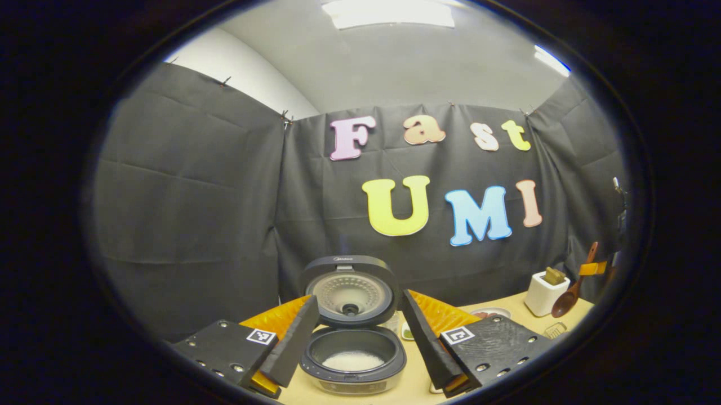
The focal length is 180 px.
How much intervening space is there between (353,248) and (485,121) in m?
1.295

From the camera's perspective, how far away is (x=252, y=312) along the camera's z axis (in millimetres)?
644

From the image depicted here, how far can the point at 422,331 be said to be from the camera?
0.081 m

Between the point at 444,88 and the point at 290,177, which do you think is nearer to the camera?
the point at 290,177

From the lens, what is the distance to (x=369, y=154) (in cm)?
101.0

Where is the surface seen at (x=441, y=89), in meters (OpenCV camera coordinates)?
(1.203, -1.929, 1.960)

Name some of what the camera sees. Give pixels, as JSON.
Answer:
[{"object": "open rice cooker", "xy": [351, 352]}]

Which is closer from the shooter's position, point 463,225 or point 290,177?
point 463,225

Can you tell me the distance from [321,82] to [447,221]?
9.066ft

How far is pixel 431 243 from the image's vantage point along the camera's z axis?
0.811m

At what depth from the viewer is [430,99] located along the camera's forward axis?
2.264 m

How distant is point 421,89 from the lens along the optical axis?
208.8cm

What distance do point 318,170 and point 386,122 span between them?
1.881 ft

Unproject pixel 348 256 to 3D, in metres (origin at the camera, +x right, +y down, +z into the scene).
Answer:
(-0.026, 0.132, 0.376)

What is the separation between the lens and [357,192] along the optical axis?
0.956 meters

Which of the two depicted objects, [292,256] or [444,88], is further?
[444,88]

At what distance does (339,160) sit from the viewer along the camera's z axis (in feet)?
3.416

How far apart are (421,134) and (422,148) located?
121 mm
